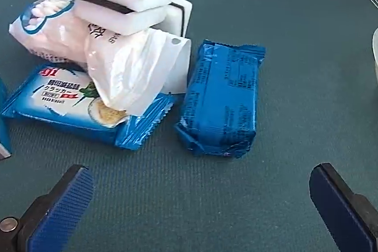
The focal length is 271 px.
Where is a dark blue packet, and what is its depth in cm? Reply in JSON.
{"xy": [223, 101], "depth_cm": 17.1}
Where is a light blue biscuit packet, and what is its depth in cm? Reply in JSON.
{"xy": [78, 105], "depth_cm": 15.3}
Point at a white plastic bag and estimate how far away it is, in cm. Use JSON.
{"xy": [122, 61], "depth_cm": 15.6}
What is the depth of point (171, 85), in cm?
19.1
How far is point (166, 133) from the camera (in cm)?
17.5
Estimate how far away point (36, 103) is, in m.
0.148
